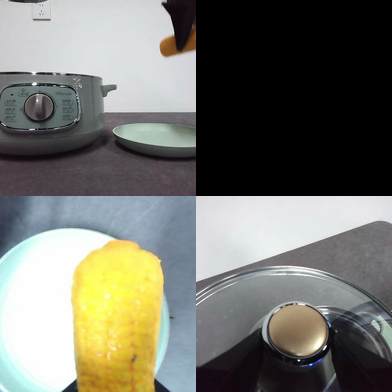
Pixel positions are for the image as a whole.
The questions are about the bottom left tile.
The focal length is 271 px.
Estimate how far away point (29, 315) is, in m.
0.300
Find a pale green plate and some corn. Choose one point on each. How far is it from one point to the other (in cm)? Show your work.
Pale green plate: pixel (15, 338), depth ≈ 29.7 cm
Corn: pixel (117, 338), depth ≈ 9.1 cm
Difference across the image ≈ 11.0 cm
Depth difference = 29.7 − 9.1 = 20.6 cm
Total distance = √(difference across the image² + depth difference²) = √(11.0² + 20.6²) = 23.4 cm
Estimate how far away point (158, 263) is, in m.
0.103
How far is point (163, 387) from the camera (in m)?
0.118
